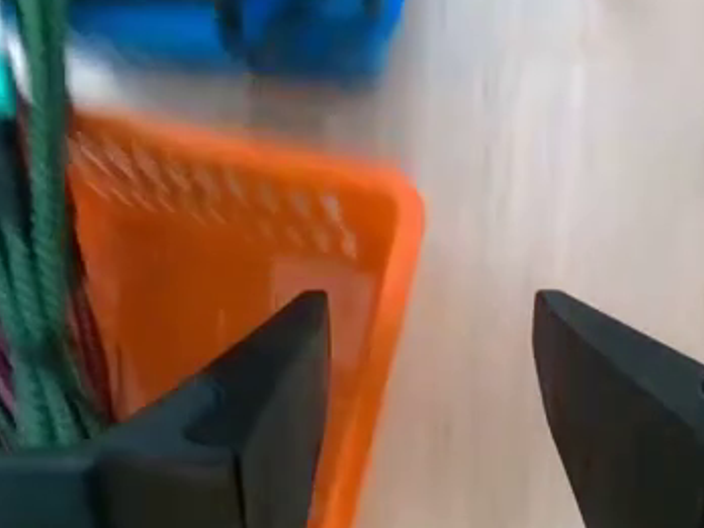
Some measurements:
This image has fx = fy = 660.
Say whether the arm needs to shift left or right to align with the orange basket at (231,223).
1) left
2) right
1
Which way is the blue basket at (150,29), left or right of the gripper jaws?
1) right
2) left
2
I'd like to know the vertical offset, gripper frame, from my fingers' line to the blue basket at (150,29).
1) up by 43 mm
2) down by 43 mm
1
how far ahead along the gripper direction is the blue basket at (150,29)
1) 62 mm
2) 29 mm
1
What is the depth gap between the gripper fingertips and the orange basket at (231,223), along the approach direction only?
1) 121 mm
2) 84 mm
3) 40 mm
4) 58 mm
4
